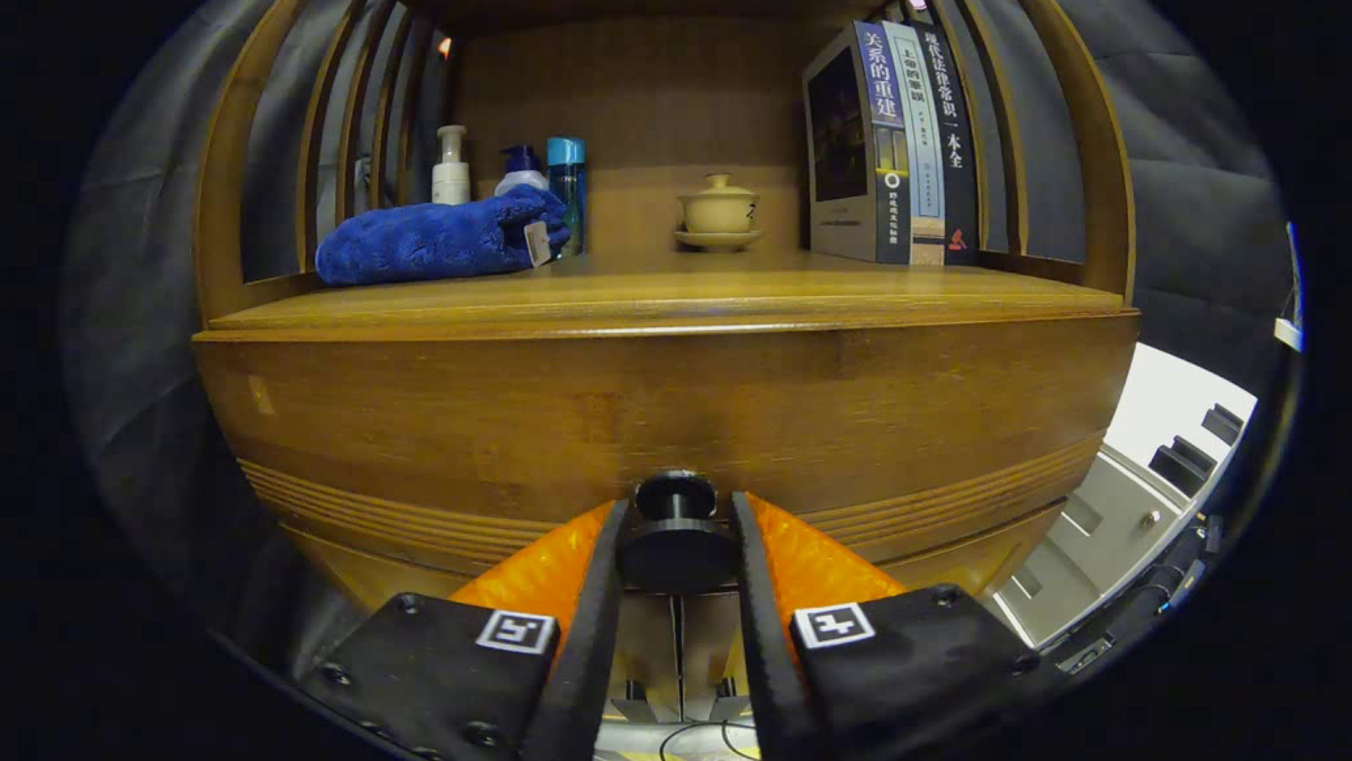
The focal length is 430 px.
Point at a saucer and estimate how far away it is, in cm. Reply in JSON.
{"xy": [719, 242], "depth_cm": 41.1}
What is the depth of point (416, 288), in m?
0.213
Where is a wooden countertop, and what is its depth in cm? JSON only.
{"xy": [666, 299], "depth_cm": 15.0}
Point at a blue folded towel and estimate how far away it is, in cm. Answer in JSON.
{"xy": [437, 237], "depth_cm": 23.7}
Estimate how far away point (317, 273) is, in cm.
24.0
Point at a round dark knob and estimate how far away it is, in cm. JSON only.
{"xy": [676, 535], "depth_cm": 11.3}
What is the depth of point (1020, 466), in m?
0.160
